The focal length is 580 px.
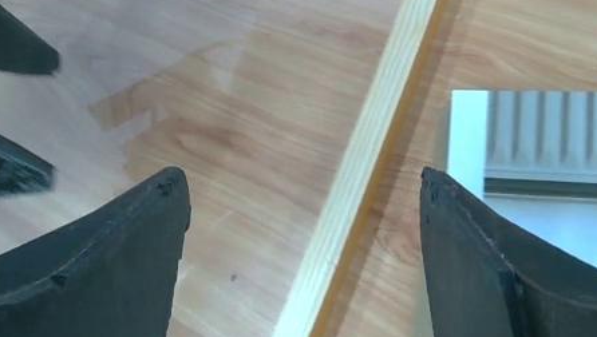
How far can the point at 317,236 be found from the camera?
277mm

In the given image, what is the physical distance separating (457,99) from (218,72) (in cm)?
13.2

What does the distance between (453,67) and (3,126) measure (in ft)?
0.925

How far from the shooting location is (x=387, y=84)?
272mm

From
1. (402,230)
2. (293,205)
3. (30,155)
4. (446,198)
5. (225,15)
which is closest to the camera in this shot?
(446,198)

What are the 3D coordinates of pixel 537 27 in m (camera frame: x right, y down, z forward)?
(0.112, -0.066, 0.258)

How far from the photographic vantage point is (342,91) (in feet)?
0.949

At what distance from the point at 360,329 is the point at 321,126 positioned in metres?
0.099

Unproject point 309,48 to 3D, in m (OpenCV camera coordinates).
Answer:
(0.006, -0.064, 0.300)

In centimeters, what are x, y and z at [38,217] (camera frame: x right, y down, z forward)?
(-15.3, 2.8, 34.7)

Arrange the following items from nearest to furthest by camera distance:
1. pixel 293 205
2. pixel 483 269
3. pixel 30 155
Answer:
pixel 483 269
pixel 30 155
pixel 293 205

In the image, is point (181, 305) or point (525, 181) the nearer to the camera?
point (525, 181)

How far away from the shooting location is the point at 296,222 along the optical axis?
28.7cm

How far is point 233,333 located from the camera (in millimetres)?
290

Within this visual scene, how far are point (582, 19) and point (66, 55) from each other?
0.298 m

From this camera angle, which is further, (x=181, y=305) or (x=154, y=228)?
(x=181, y=305)

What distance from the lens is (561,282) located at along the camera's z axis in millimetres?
76

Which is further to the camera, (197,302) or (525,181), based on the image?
(197,302)

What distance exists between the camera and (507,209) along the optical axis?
248mm

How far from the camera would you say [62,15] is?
0.370 meters

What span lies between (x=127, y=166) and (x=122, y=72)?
0.058m

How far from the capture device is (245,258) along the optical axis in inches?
11.57

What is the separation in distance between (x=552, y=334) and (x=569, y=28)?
0.765ft
